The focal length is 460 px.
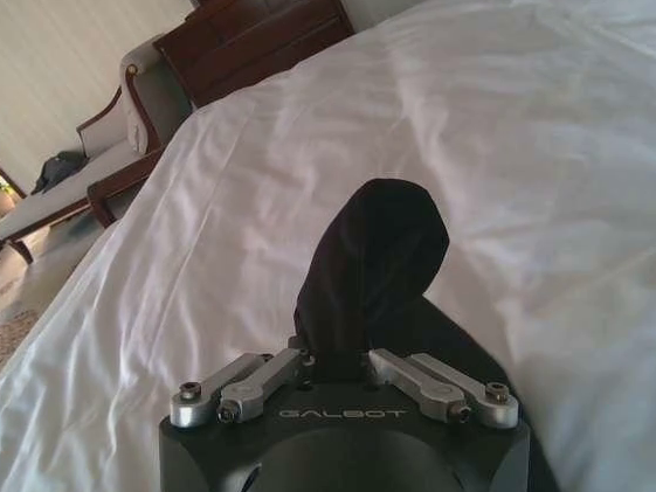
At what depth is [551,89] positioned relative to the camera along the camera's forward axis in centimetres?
60.0

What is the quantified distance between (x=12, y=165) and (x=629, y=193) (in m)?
4.64

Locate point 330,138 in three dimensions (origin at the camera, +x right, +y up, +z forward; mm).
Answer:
(4, 192, 817)

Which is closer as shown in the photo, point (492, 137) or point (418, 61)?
point (492, 137)

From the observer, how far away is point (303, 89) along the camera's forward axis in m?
1.13

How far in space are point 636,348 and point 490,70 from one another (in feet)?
1.74

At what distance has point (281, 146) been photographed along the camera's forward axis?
91.5cm

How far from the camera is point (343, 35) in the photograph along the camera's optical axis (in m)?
2.76

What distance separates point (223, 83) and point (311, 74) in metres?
1.98

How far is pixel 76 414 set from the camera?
0.55 m

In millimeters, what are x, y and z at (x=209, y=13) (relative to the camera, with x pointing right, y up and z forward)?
(-723, 1428, 2736)

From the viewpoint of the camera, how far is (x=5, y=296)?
10.533 ft

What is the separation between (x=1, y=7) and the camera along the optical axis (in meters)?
3.14

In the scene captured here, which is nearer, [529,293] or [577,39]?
[529,293]

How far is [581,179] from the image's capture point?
1.496 ft

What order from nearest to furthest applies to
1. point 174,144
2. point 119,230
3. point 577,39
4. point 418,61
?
point 577,39 → point 418,61 → point 119,230 → point 174,144

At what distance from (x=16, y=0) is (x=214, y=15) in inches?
63.35
